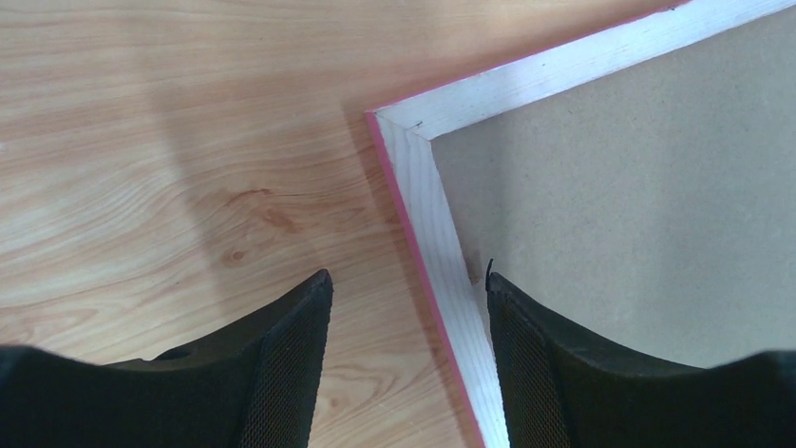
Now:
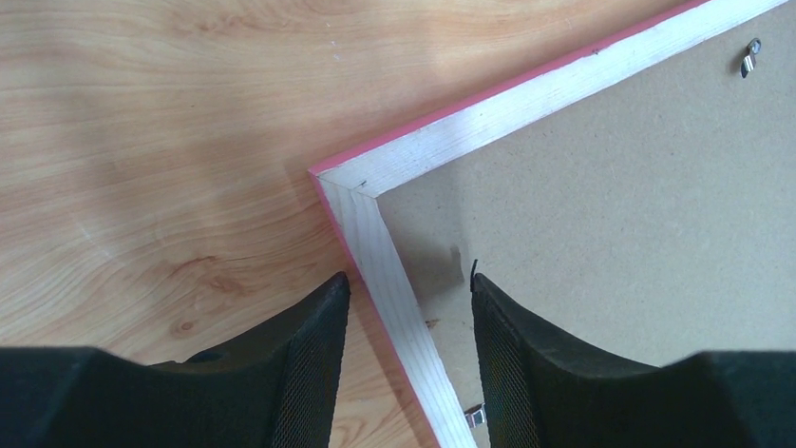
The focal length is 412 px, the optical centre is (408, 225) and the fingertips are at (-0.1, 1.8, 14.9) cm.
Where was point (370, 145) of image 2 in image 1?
[429, 86]
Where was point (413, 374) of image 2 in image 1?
[453, 333]
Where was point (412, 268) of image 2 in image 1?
[461, 221]
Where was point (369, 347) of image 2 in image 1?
[409, 300]
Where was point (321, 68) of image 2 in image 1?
[385, 11]
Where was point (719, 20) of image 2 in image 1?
out of view
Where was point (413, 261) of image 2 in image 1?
[462, 213]
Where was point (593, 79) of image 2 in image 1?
[666, 37]
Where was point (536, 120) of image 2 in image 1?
[600, 76]
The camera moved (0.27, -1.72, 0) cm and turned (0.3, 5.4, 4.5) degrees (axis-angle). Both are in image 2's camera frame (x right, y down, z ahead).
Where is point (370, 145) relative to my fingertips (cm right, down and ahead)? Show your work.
In image 1: (429, 86)
Lens distortion: small
Corrected for the turn = (429, 86) rotated by (-0.3, -5.4, -4.5) degrees = (379, 89)
Shift in y = 89 - 145 = -56 px
Pixels from centre = 89 - 225 = -136 px
Depth = (focal length × move down - pixels from centre × move ahead) / shift = (412 × (-1.72) - (-136) × 0) / (-56) = (-708.64 - 0) / (-56) = -708.64 / (-56) = 12.7 cm
Right of the camera = (x - centre x) × depth / focal length = (370 - 408) × 12.7 / 412 = -1.2 cm
Down from the camera = (y - centre y) × depth / focal length = (145 - 225) × 12.7 / 412 = -2.5 cm
Offset = (right, down, depth) - fingertips = (-1.2, -2.5, 12.7) - (-0.1, 1.8, 14.9) = (-1.1, -4.3, -2.2) cm
Between the fingers? no
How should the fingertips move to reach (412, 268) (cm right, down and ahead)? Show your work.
In image 1: (461, 221)
Lens distortion: small
Corrected for the turn = (461, 221) rotated by (-0.3, -5.4, -4.5) degrees = (422, 221)
Shift in y = 221 - 268 = -47 px
Pixels from centre = 221 - 225 = -4 px
Depth = (focal length × move down - pixels from centre × move ahead) / shift = (412 × (-1.72) - (-4) × 0) / (-47) = (-708.64 - 0) / (-47) = -708.64 / (-47) = 15.1 cm
Right of the camera = (x - centre x) × depth / focal length = (412 - 408) × 15.1 / 412 = 0.1 cm
Down from the camera = (y - centre y) × depth / focal length = (268 - 225) × 15.1 / 412 = 1.6 cm
Offset = (right, down, depth) - fingertips = (0.1, 1.6, 15.1) - (-0.1, 1.8, 14.9) = (0.2, -0.2, 0.2) cm
Between the fingers? yes
